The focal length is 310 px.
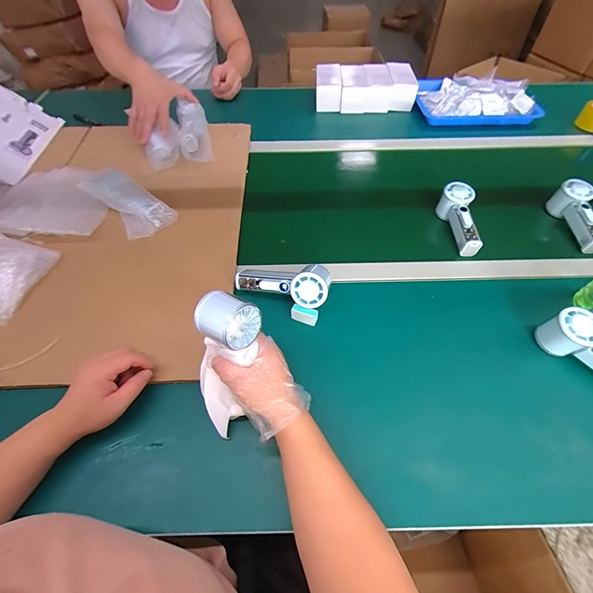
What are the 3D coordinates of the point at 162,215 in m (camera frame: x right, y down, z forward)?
(-0.262, -0.157, 0.606)

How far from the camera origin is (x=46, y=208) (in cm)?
61.3

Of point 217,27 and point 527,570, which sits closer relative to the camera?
point 527,570

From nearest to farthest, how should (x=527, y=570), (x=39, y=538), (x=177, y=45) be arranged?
(x=39, y=538)
(x=527, y=570)
(x=177, y=45)

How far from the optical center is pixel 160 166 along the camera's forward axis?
0.76m

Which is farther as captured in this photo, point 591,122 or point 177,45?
point 177,45

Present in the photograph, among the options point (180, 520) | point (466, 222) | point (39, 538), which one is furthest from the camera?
point (466, 222)

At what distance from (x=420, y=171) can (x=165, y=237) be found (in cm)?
87.3

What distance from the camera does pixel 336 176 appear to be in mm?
890

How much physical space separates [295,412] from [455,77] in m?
1.10

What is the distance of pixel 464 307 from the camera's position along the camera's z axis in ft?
1.72

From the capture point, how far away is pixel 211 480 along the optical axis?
1.272 ft

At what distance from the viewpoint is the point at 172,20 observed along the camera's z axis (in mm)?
885

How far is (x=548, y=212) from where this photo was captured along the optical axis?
0.66 metres

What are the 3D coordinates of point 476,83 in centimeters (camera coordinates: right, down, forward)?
(53.0, -62.8, 91.5)

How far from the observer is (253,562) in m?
0.42

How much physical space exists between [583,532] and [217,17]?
5.211 feet

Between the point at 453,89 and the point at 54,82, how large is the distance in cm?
152.7

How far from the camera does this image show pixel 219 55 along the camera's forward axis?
46.19 inches

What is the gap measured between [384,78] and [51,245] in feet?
3.01

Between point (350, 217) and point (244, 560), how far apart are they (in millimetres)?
615

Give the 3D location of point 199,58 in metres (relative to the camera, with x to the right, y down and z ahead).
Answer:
(-0.323, -0.791, 1.032)

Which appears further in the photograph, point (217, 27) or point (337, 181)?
point (217, 27)
